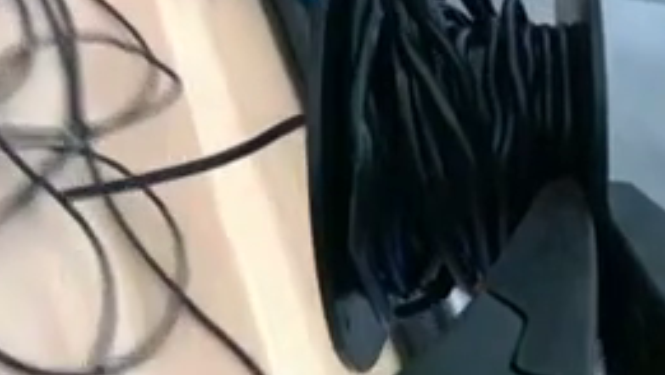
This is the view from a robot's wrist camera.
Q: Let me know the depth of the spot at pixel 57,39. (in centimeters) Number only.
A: 33.8
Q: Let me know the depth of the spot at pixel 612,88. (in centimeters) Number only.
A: 215.2
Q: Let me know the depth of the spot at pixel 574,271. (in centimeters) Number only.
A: 7.4
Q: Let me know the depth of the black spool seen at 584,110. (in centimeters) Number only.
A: 10.9
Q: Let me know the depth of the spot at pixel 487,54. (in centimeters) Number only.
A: 12.0
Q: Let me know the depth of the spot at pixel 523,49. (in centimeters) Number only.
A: 11.9
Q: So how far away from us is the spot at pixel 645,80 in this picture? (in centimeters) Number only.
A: 226.1
